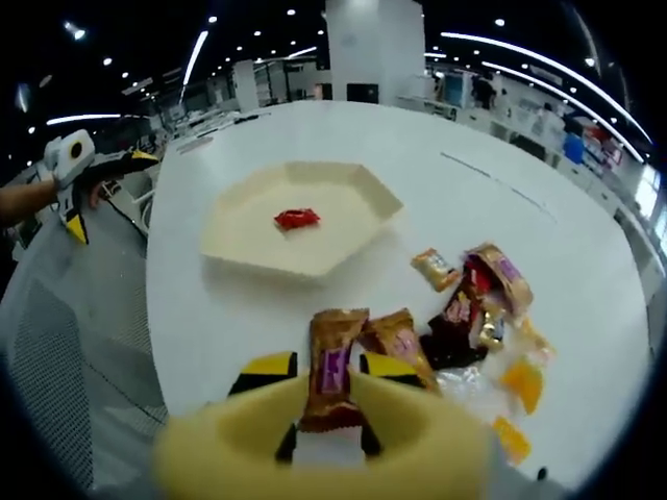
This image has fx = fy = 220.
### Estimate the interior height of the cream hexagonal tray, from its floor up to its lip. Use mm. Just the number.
26

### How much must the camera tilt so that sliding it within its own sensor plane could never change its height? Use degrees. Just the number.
46

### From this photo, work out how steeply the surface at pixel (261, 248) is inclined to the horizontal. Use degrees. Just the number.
0

